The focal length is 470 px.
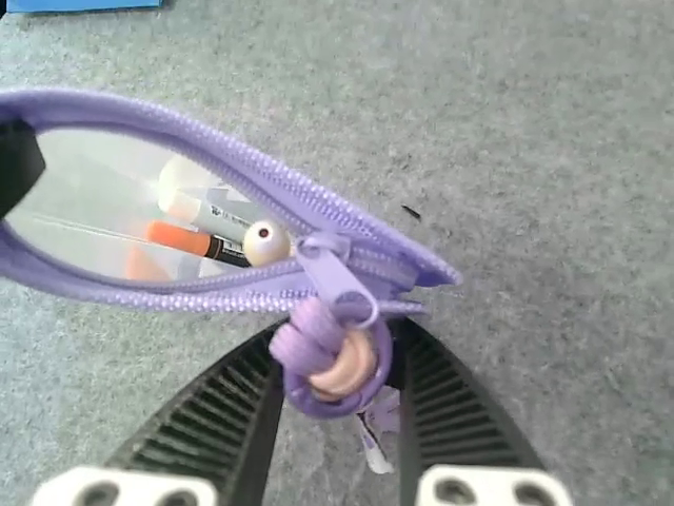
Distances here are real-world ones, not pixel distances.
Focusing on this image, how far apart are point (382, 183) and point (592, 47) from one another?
0.589 feet

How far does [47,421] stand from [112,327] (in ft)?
0.225

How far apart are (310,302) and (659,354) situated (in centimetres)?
22.8

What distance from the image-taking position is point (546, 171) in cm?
30.8

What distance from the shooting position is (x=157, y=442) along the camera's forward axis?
0.085 m

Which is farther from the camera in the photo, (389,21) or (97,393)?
(389,21)

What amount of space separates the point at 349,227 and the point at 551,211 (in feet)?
0.721

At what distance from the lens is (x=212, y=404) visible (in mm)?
97

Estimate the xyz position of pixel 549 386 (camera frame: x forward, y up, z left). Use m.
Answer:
(0.256, -0.071, -0.108)

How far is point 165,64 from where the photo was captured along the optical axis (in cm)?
42.4

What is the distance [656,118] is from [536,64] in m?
0.088

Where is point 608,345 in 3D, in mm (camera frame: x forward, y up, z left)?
(259, -50, -141)

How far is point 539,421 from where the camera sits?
0.250m

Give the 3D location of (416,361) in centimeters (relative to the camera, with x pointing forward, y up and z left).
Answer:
(11.5, -2.6, -1.7)

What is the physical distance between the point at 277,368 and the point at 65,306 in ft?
0.948

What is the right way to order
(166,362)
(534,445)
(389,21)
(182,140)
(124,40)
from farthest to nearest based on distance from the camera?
1. (124,40)
2. (389,21)
3. (166,362)
4. (534,445)
5. (182,140)

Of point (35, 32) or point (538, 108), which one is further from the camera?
point (35, 32)

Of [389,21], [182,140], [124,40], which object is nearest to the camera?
[182,140]

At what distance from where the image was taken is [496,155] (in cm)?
32.0

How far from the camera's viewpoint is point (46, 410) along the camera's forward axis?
308mm

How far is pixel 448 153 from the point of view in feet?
1.076

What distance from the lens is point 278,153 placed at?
0.357 m

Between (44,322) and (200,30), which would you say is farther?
(200,30)
